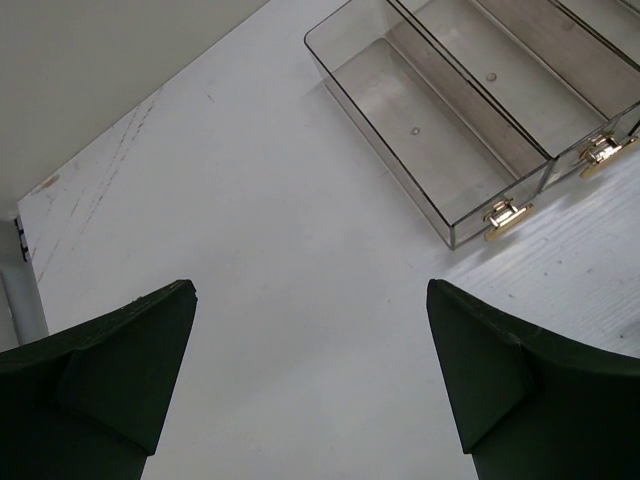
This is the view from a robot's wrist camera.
Would the hand remain short of the gold latch at (505, 215) following a 5.2 cm forward move along its axis? Answer yes or no.
Yes
Relative to my fingertips, how far to the side is the gold latch at (505, 215)? I need it in cm. Roughly is fine.
13 cm right
